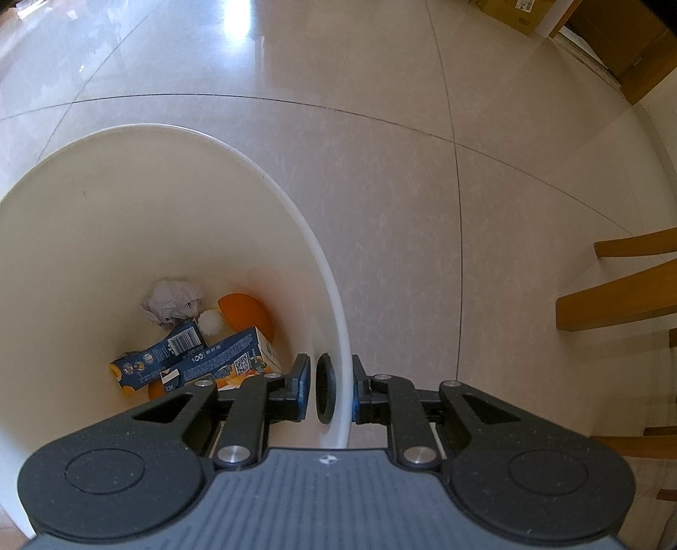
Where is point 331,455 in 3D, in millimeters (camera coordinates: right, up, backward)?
(-3, -32, -60)

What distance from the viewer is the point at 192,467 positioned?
0.164ft

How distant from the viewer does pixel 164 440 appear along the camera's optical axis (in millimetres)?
57

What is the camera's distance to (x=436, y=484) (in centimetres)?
5.0

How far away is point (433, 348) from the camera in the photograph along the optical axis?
1.243 ft

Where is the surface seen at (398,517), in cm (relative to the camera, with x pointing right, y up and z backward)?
(0.9, -3.5, -4.1)

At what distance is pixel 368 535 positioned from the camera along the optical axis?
0.039 m

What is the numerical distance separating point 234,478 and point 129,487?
0.021 m

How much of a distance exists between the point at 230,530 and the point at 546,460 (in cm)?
6.2

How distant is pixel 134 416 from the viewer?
6.4 centimetres

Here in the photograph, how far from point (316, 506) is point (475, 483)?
2.9 cm

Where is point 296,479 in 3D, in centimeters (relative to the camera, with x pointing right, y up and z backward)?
(-0.9, -3.3, -5.2)

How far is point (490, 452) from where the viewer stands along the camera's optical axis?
5.6cm

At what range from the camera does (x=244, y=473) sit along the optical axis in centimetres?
5.2

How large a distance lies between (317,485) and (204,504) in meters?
0.021

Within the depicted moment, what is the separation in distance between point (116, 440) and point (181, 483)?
0.078 feet

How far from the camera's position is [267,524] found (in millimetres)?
39
